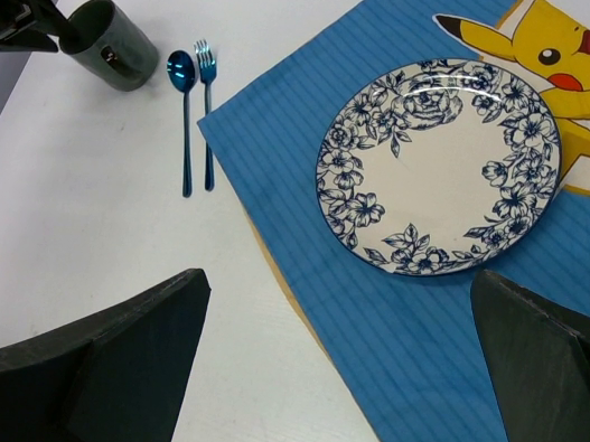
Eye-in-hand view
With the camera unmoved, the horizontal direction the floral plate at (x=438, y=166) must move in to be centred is left.
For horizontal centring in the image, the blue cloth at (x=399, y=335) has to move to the left.
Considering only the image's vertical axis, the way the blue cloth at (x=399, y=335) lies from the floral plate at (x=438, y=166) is down.
